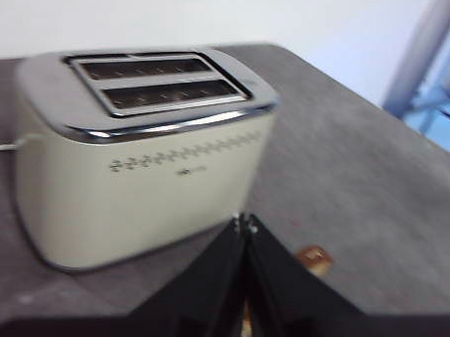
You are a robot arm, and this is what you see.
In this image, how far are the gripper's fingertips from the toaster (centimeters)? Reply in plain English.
Roughly 29.2 centimeters.
